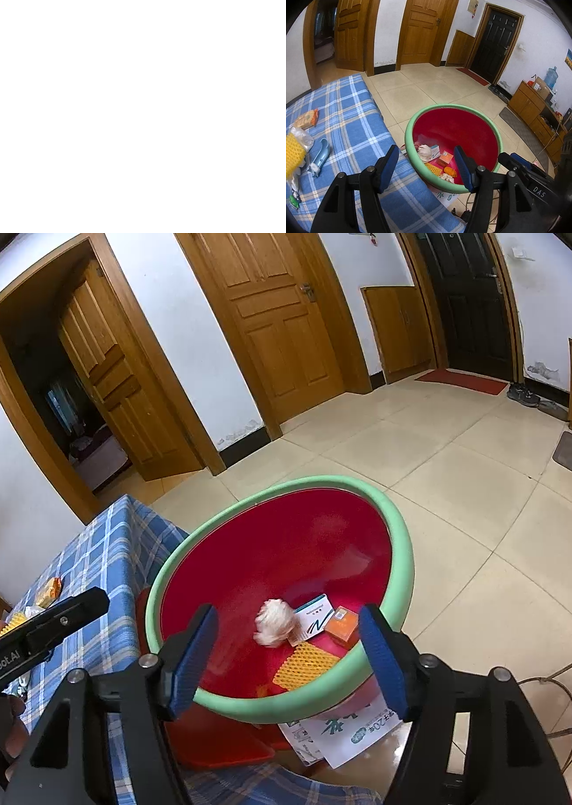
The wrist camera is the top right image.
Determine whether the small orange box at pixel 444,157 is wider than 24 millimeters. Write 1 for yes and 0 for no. 1
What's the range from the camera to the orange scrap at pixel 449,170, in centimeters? 39.6 centimeters
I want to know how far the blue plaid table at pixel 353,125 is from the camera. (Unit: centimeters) 17.6 centimeters
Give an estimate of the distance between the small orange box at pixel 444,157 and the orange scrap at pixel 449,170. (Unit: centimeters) 6.2 centimeters
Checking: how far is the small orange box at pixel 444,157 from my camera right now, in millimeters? 405 millimeters
